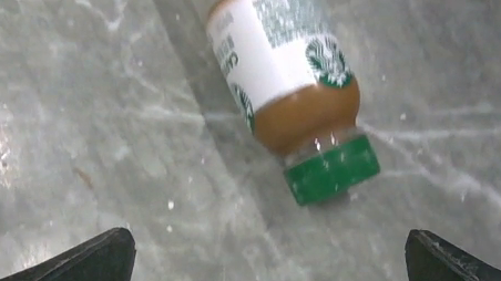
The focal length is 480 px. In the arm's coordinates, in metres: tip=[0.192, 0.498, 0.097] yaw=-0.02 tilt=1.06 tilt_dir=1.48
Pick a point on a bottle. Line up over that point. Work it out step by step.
Bottle: pixel (287, 72)
Spot straight below the gripper: (255, 252)
Error right in the image ≈ 0.009 m
Error up in the image ≈ 0.068 m
Image right, in the arm's axes = (cos(yaw), sin(yaw)) = (cos(-0.02), sin(-0.02)) = (1.000, -0.020)
Image up, in the arm's axes = (-sin(yaw), cos(yaw)) = (0.020, 1.000)
Move = error right × image right + error up × image up = 0.009 × (1.000, -0.020) + 0.068 × (0.020, 1.000) = (0.010, 0.068) m
New position = tip + move = (0.192, 0.498) + (0.010, 0.068) = (0.202, 0.566) m
Length of the move = √(0.010² + 0.068²) = 0.069 m
Lined up to begin with (within 0.02 m)? 0.069 ≥ 0.02, so no
